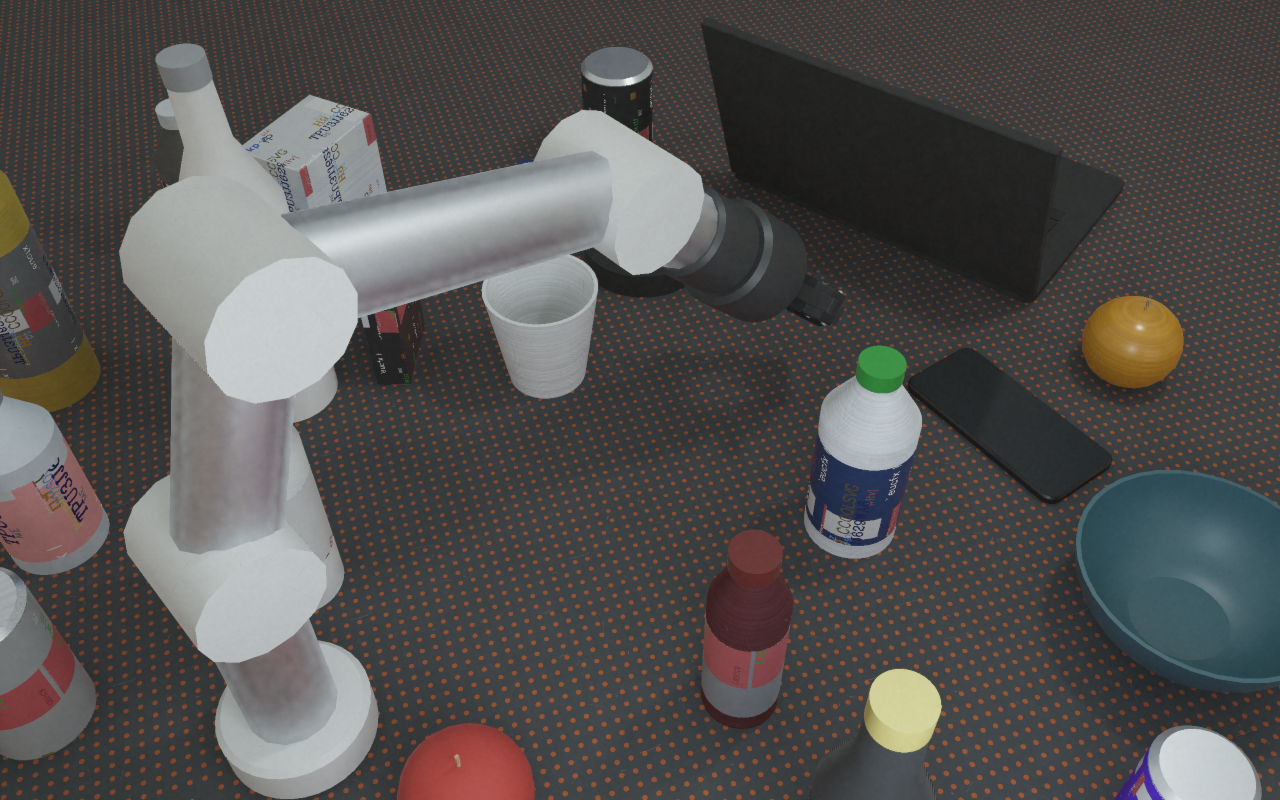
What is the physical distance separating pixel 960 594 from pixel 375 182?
573mm

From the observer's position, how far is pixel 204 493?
20.92 inches

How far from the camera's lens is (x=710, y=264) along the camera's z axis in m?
0.73

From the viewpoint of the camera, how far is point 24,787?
27.53 inches

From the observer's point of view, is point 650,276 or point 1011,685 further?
point 650,276

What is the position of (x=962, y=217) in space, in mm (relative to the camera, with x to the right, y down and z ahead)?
(269, -152, 952)

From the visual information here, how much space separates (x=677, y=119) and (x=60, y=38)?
73.5 cm

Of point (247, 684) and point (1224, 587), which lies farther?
point (1224, 587)

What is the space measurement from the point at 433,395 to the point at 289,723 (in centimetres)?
32.7

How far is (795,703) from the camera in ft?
2.41

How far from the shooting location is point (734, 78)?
3.250 feet

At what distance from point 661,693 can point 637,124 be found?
1.810 ft

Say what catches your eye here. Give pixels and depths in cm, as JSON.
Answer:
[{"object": "cup", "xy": [549, 346], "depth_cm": 86.8}, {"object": "laptop", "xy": [903, 165], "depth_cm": 94.4}]

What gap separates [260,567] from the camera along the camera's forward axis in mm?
552

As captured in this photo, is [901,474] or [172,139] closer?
[901,474]

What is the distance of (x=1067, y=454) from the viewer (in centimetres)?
86.7

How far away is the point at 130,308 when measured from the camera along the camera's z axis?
1.00 meters

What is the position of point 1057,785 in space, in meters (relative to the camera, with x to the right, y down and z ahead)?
(0.255, 0.235, 0.696)
